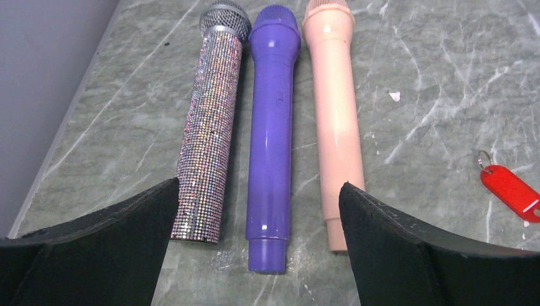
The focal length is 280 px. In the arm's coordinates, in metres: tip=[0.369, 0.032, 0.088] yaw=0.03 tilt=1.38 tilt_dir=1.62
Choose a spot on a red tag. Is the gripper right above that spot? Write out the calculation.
Red tag: pixel (503, 183)
Spot straight below the gripper: (267, 211)
Offset right in the image ≈ 0.175 m
Offset up in the image ≈ 0.024 m
Image right, in the arm's axes = (cos(yaw), sin(yaw)) = (cos(0.03), sin(0.03)) = (1.000, 0.030)
Image up, in the arm's axes = (-sin(yaw), cos(yaw)) = (-0.030, 1.000)
Move = offset right × image right + offset up × image up = 0.175 × (1.000, 0.030) + 0.024 × (-0.030, 1.000) = (0.174, 0.029) m
Goal = tip + move = (0.369, 0.032) + (0.174, 0.029) = (0.543, 0.061) m
Distance to move = √(0.174² + 0.029²) = 0.176 m
Lined up (within 0.02 m)? 0.176 ≥ 0.02, so no
